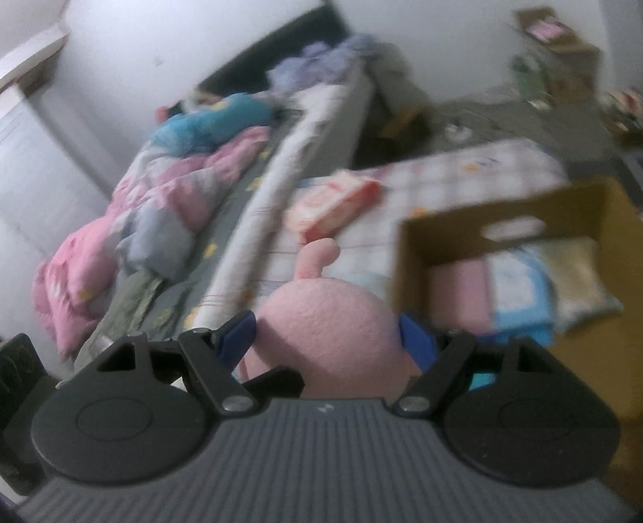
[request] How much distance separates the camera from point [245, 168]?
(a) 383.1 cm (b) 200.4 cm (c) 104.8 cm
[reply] c
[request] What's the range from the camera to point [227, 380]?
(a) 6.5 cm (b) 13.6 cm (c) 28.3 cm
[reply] a
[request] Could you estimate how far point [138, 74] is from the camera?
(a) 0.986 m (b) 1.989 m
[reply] b
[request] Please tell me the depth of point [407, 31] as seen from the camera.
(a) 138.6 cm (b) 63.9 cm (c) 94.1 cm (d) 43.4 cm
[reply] a
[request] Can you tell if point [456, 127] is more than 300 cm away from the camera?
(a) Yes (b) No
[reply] b
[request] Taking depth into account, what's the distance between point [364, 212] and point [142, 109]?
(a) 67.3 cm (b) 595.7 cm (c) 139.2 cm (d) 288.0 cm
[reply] d
